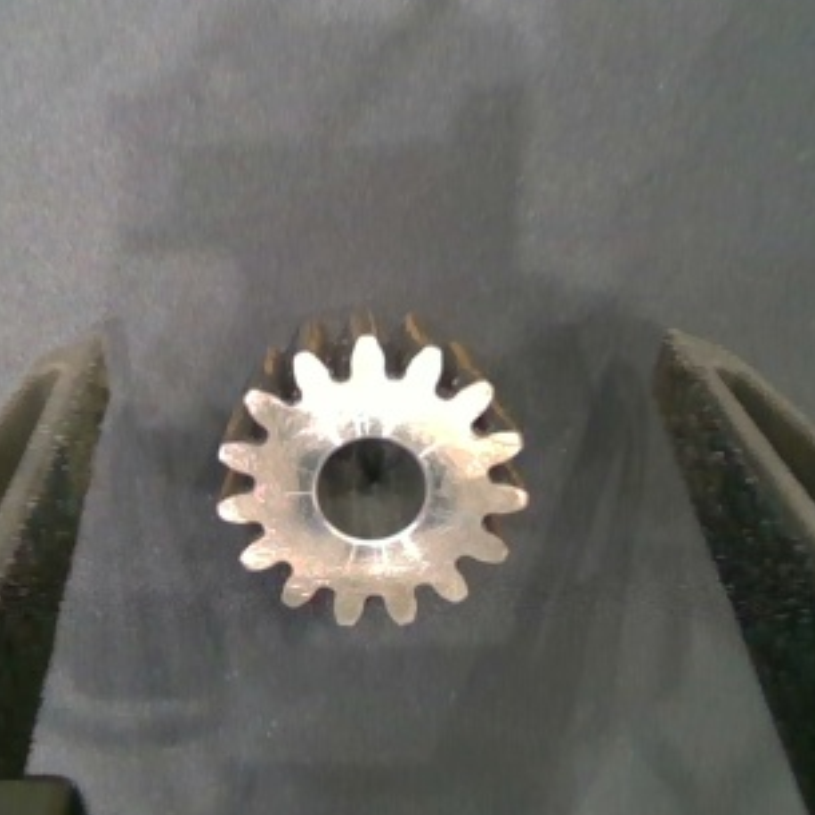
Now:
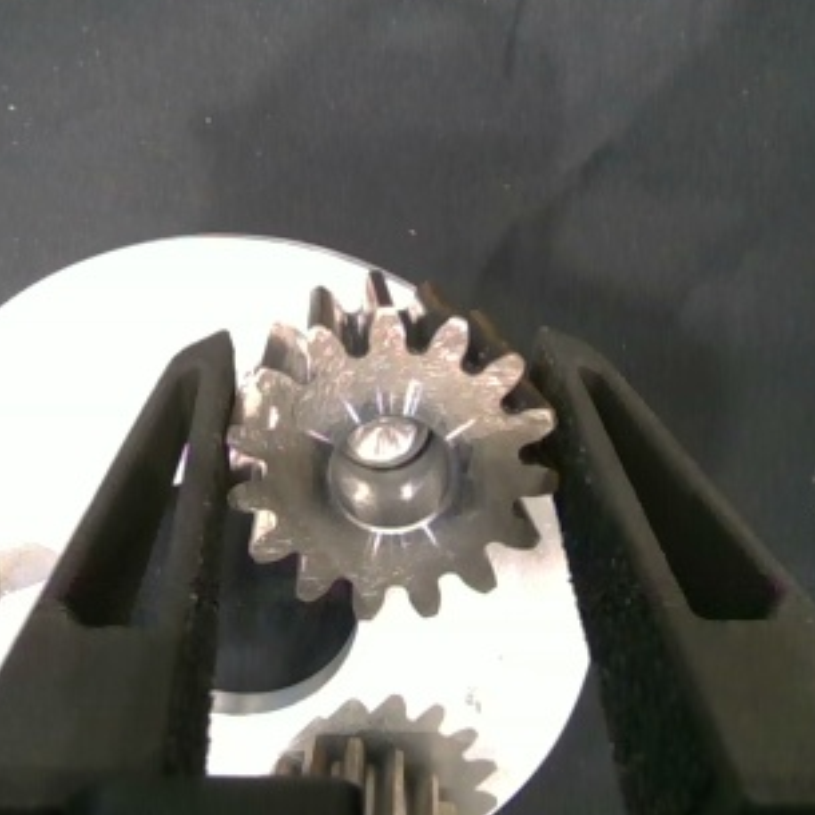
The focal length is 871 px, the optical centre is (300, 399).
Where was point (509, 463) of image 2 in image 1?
moved
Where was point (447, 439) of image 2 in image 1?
moved
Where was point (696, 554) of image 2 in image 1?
on the gripper
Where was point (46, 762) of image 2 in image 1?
on the gripper
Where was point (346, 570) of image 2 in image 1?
moved
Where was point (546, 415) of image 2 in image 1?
on the gripper
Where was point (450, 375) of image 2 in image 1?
moved
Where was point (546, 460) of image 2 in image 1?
on the gripper
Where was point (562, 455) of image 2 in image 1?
on the gripper
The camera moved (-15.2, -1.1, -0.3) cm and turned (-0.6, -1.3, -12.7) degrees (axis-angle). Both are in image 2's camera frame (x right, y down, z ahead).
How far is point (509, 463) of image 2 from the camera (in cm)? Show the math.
Same point in image 1: it moved, so can't triangulate
Depth ~ 10.8 cm
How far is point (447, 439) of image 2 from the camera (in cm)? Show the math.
Same point in image 1: it moved, so can't triangulate
Depth ~ 10.8 cm
